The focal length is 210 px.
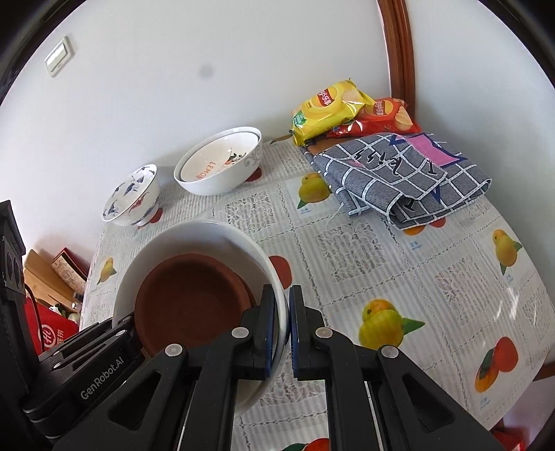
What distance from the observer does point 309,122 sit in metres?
0.38

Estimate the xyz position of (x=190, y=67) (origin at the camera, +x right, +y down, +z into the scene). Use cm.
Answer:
(-20.5, -38.0, 33.5)

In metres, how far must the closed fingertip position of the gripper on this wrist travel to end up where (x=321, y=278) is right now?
0.14

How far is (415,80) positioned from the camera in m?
0.39

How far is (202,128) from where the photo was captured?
454mm

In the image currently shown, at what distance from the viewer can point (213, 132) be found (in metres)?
0.47

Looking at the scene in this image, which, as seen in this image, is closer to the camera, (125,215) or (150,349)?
(150,349)

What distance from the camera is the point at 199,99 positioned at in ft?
1.31

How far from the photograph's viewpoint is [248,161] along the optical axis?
352mm

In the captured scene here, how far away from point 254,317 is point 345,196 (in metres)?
0.25

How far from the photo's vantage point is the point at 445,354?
0.16 meters

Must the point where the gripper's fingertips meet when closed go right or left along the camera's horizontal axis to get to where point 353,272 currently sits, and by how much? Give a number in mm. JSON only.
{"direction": "right", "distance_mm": 87}

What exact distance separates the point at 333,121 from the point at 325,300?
1.086 feet

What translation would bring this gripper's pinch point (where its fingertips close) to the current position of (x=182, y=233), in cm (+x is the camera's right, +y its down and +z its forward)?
(-6.8, -3.9, 0.4)

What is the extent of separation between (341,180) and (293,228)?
99 mm

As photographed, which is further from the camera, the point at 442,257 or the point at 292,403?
the point at 442,257

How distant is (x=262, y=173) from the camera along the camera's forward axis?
42.1 centimetres

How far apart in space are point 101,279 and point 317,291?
0.49 meters

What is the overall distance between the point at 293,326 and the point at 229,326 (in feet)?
0.15

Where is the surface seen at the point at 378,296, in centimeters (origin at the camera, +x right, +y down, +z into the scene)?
(11.3, 7.0, 22.6)

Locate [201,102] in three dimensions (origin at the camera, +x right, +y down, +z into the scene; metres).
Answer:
(-0.190, -0.317, 0.406)

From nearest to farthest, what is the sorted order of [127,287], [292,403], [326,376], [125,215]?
[326,376], [127,287], [292,403], [125,215]

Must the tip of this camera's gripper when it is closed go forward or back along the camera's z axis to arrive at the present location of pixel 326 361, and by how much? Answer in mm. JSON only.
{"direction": "back", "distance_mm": 62}

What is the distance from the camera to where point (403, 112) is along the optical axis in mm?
329

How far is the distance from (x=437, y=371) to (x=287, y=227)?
28.3cm

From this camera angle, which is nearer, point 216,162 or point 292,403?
point 292,403

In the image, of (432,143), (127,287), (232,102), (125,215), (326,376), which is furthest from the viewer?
(232,102)
